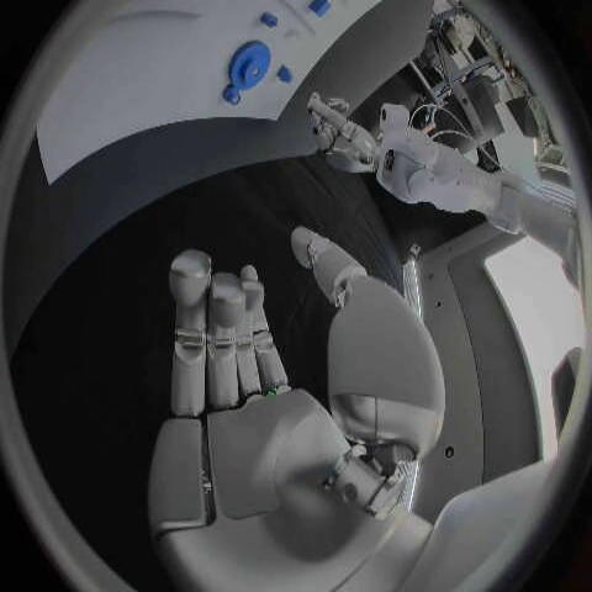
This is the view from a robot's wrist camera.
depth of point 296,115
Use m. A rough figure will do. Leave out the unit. 0.33
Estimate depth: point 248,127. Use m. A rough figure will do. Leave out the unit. 0.26
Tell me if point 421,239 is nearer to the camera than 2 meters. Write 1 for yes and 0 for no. 0
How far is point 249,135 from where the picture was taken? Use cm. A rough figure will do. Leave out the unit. 29
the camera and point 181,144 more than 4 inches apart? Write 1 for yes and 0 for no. 1
